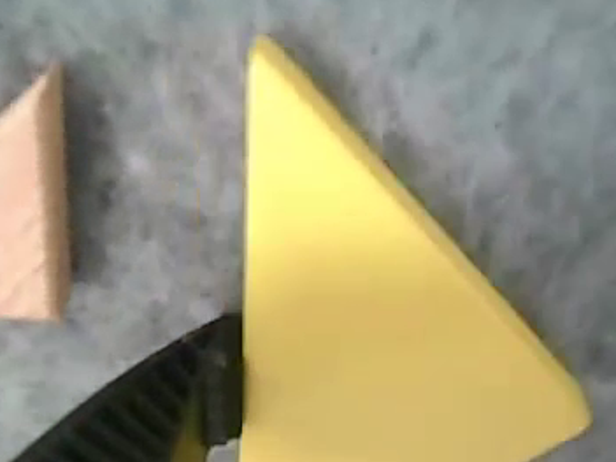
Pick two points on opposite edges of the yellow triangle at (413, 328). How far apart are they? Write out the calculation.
Real size ≈ 3.8 cm
Edges: (245, 324), (532, 332)
Size in the image = √((532 − 245)² + (332 − 324)²) = 287 px
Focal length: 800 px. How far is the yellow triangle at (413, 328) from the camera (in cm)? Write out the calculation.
Depth = focal length × real size ÷ size in the image = 800 × 3.8 ÷ 287 = 10.6 cm
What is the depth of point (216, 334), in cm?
10.7
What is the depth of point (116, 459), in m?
0.092
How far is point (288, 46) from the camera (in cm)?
9.7
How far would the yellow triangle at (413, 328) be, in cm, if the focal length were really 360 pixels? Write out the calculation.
Depth = focal length × real size ÷ size in the image = 360 × 3.8 ÷ 287 = 4.8 cm
